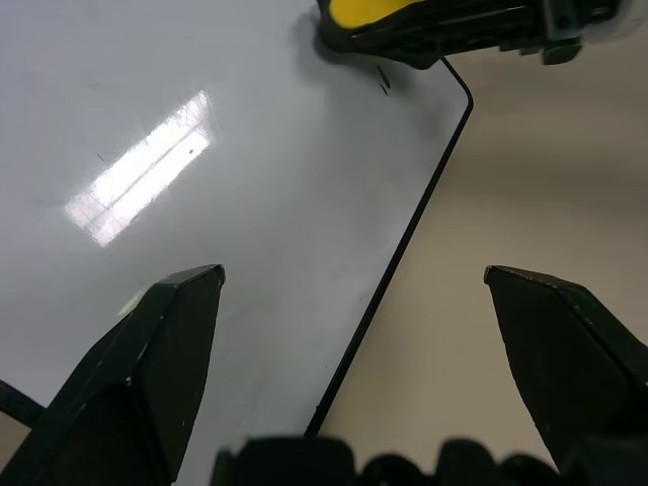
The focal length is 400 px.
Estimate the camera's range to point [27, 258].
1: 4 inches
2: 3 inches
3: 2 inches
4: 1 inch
1
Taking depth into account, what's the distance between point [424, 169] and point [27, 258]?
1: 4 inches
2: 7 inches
2
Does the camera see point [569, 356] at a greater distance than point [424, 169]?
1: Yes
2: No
2
